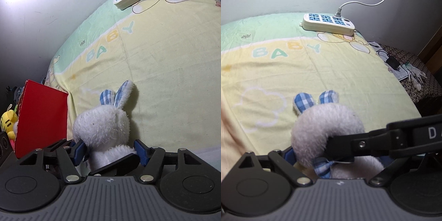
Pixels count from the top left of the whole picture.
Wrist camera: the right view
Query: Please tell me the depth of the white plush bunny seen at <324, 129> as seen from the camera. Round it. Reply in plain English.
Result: Somewhere near 11 centimetres.
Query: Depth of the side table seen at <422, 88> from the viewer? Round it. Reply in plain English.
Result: I'd say 58 centimetres.
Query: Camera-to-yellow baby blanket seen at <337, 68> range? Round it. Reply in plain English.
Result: About 25 centimetres.
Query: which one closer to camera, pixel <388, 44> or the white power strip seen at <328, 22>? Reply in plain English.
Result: The white power strip seen at <328, 22> is in front.
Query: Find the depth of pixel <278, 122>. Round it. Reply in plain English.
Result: About 16 centimetres.
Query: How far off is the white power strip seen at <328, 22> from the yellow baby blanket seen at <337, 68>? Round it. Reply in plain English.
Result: Somewhere around 19 centimetres.
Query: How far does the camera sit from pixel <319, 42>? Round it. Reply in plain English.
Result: It's about 29 centimetres away.
